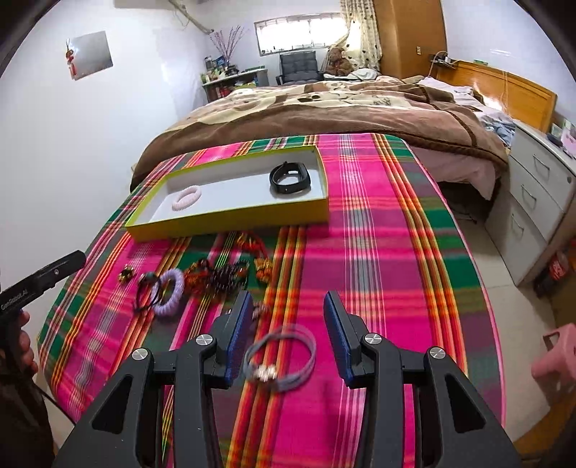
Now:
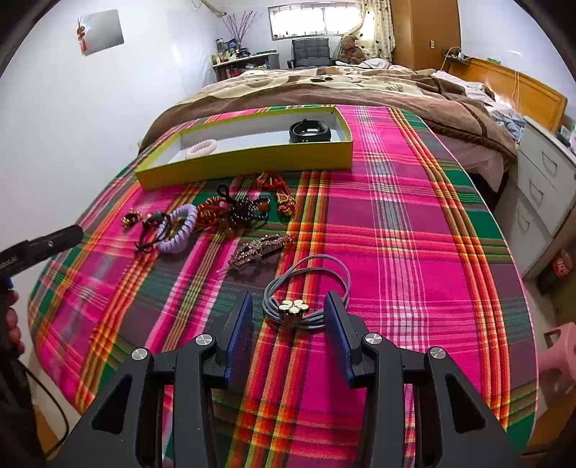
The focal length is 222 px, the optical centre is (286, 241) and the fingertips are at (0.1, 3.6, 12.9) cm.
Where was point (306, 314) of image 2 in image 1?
[279, 378]
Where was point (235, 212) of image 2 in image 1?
[217, 280]
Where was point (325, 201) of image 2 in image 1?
[300, 264]
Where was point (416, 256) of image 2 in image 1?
[384, 318]
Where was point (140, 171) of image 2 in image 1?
[129, 226]
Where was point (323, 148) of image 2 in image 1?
[299, 206]
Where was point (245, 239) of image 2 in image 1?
[228, 304]
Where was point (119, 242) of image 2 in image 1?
[118, 297]
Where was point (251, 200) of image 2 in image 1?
[232, 266]
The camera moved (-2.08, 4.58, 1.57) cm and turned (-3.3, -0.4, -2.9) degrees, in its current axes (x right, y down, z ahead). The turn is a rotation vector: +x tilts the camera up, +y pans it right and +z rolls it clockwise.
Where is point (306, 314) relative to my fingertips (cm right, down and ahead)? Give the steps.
Match in image 1: (279, 378)
Lens distortion: too large to triangulate
Estimated depth ~ 12.6 cm
Right of the camera ~ 1.2 cm
Down from the camera ~ 4.3 cm
Offset = (right, down, depth) - fingertips = (1.2, 4.3, 12.6) - (0.1, 3.6, 12.9) = (1.1, 0.7, -0.3) cm
If I closed now, would that point be between the fingertips? yes
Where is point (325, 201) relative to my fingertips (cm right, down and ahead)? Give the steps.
Match in image 1: (300, 264)
Lens distortion: small
With the camera's turn undone = (300, 264) rotated by (3.3, 0.4, 2.9) degrees = (301, 252)
Shift in y = 252 - 201 = 51 px
Pixels from centre = 252 - 241 = 11 px
Depth = (focal length * move down - pixels from centre * move ahead) / shift = (222 * 4.58 - 11 * 1.57) / 51 = (1016.76 - 17.27) / 51 = 999.49 / 51 = 19.6 cm
Right of the camera ~ 3.6 cm
Down from the camera ~ -3.6 cm
Offset = (right, down, depth) - fingertips = (3.6, -3.6, 19.6) - (0.1, 3.6, 12.9) = (3.5, -7.2, 6.7) cm
If I closed now, would that point be between the fingertips? no
